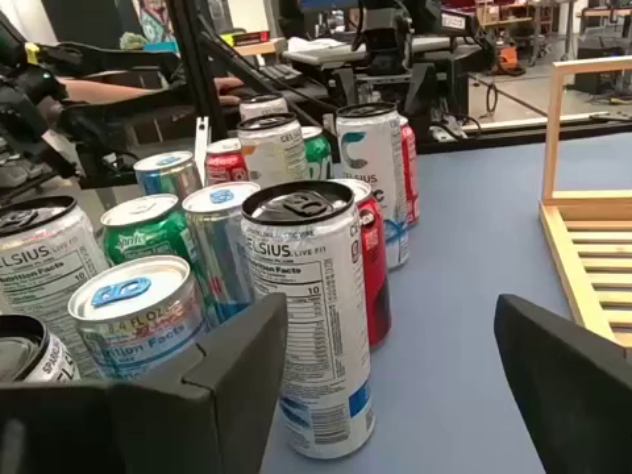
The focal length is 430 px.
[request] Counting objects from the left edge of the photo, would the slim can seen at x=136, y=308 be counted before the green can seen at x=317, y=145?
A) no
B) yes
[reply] B
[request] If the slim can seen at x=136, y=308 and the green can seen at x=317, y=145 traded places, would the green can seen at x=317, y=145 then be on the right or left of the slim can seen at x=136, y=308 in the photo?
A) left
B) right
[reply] A
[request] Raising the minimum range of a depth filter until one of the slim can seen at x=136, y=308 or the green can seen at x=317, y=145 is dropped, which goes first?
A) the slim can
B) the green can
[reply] A
